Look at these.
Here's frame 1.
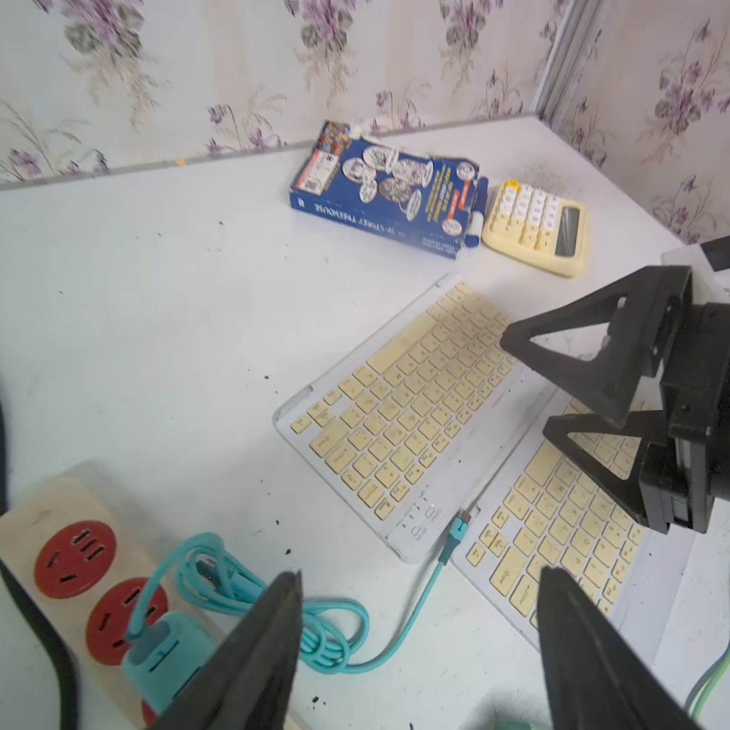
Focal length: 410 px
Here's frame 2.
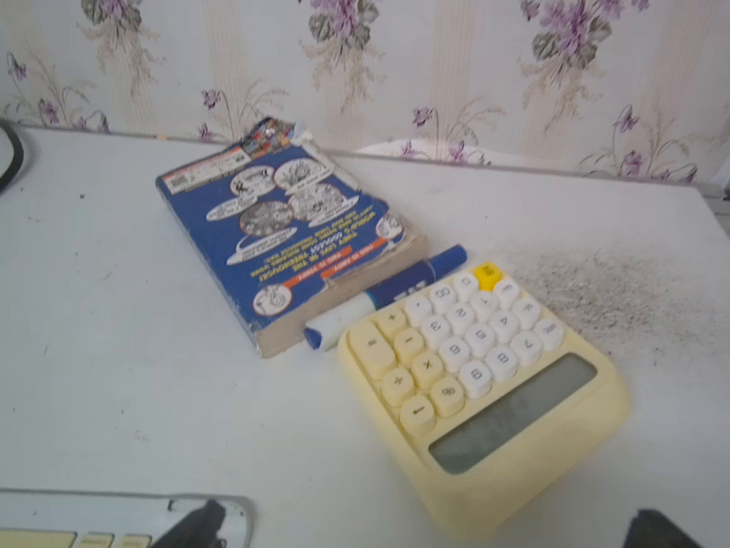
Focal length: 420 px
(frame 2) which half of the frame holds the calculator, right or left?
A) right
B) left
A)
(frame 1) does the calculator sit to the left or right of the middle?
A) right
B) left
A)
